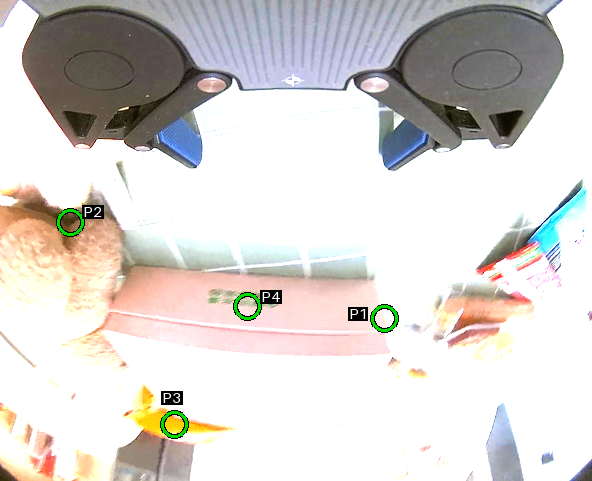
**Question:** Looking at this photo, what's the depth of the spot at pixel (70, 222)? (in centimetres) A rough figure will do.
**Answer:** 14 cm.

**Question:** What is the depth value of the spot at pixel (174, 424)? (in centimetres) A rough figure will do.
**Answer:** 26 cm.

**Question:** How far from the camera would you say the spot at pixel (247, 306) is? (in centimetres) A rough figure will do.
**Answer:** 18 cm.

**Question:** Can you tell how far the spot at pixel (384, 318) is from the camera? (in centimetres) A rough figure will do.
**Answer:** 17 cm.

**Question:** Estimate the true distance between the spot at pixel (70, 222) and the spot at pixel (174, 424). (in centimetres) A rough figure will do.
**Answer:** 28 cm.

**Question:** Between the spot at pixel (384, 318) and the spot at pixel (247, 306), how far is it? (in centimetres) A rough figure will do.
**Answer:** 9 cm.

